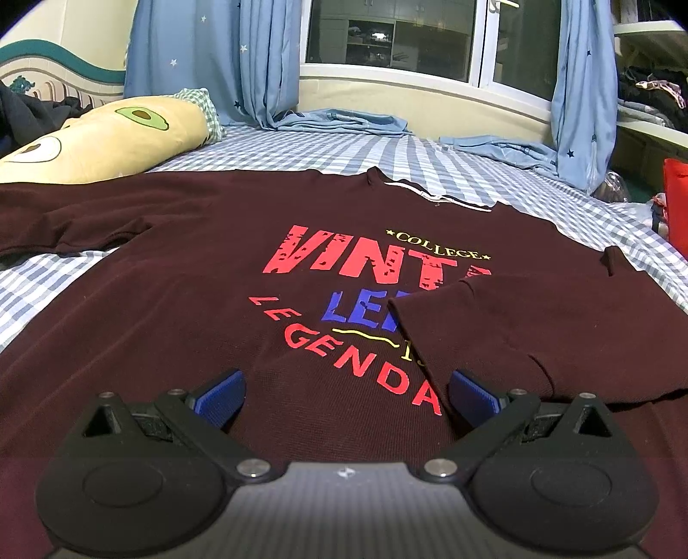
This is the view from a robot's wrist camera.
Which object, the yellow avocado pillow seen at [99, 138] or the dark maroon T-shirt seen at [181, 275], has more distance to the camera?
The yellow avocado pillow
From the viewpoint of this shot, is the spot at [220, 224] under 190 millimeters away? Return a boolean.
False
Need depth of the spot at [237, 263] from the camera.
235 millimeters
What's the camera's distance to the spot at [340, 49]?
1133 millimeters
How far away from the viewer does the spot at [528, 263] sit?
298 millimeters
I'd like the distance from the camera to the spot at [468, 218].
395 millimeters
